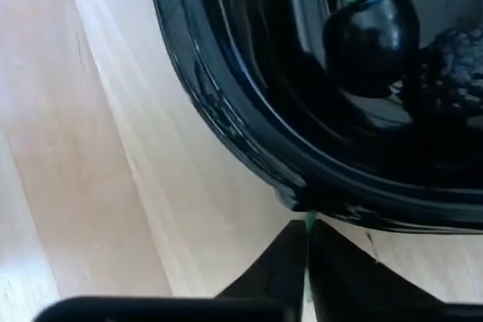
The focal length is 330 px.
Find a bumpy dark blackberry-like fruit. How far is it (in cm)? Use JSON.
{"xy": [463, 81], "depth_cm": 8.1}
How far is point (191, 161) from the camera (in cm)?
10.6
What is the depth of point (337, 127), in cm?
8.7
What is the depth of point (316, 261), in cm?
8.5
